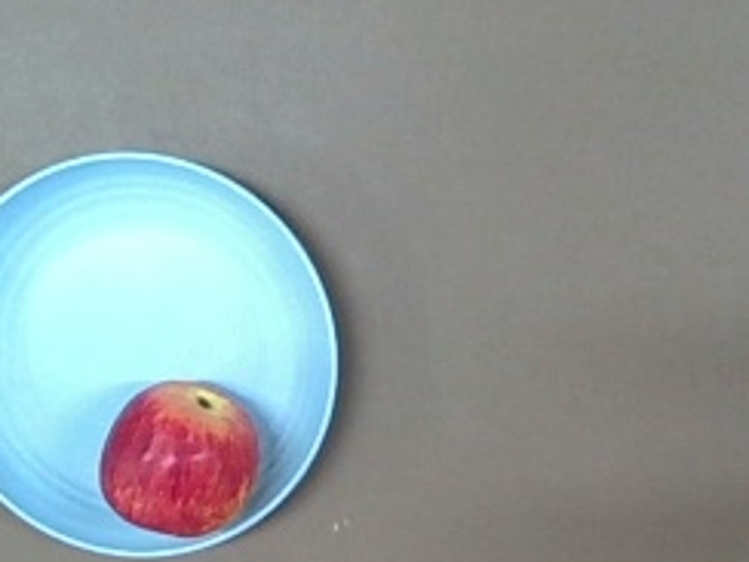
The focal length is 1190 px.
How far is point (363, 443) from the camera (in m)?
0.61
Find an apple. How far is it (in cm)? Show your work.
Location: (182, 462)
Opposite edges: (108, 440), (257, 477)
Size in the image = √((257 - 108)² + (477 - 440)²) = 154 px
True size ≈ 7.1 cm
Depth = focal length × true size / size in the image = 1190 × 7.1 / 154 = 54.9 cm
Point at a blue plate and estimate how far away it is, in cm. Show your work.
Location: (90, 287)
Opposite edges: (135, 155), (135, 557)
Size in the image = 557 - 155 = 402 px
True size ≈ 19.8 cm
Depth = focal length × true size / size in the image = 1190 × 19.8 / 402 = 58.6 cm
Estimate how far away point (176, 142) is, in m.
0.58
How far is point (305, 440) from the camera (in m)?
0.59
